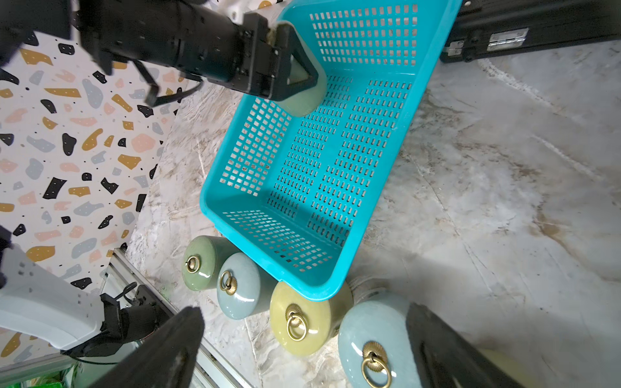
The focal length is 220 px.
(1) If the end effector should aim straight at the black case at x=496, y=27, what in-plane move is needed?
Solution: right by 8.5 in; up by 5.3 in
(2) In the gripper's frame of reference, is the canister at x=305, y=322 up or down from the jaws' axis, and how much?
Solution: down by 5.0 in
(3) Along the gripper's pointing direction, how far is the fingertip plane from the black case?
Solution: 9.4 in
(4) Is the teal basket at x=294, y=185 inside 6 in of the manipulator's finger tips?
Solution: no
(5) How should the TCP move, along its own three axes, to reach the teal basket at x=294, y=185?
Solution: left by 0.9 in; down by 2.9 in; forward by 11.5 in
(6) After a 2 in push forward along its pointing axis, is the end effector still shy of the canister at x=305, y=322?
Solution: yes
